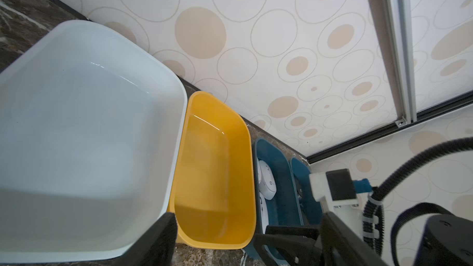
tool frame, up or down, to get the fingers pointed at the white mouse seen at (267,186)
down
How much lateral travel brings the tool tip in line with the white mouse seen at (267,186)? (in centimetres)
right: 5.1 centimetres
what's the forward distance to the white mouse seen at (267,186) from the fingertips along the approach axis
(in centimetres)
25.9 centimetres
